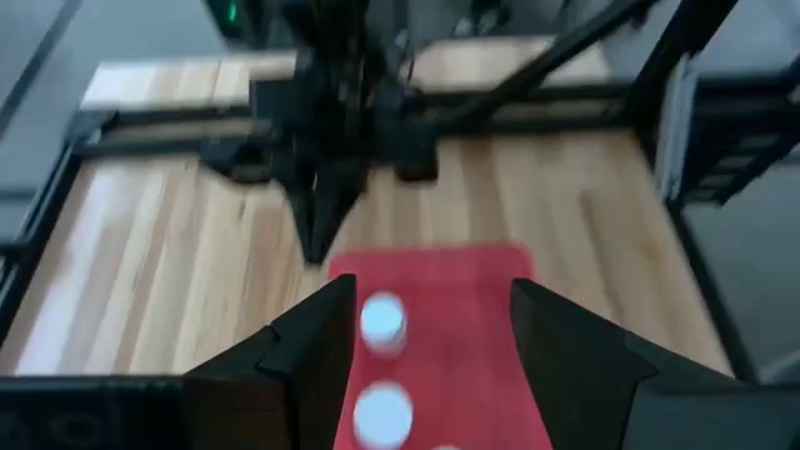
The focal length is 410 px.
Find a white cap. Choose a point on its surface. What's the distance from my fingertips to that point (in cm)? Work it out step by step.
Where the fingertips would meet: pixel (440, 299), depth ~ 11.0 cm
White cap: pixel (384, 411), depth ~ 31.0 cm
Ahead = object depth - fingertip depth = 31.0 - 11.0 = 20.0 cm
Right of the fingertips ~ -2.4 cm
Down from the fingertips ~ 12.2 cm
Total distance = sqrt(ahead**2 + right**2 + down**2) = sqrt(20.0**2 + (-2.4)**2 + 12.2**2) = 23.5 cm
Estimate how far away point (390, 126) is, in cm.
29.7
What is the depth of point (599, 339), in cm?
7.2
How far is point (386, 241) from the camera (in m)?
0.454
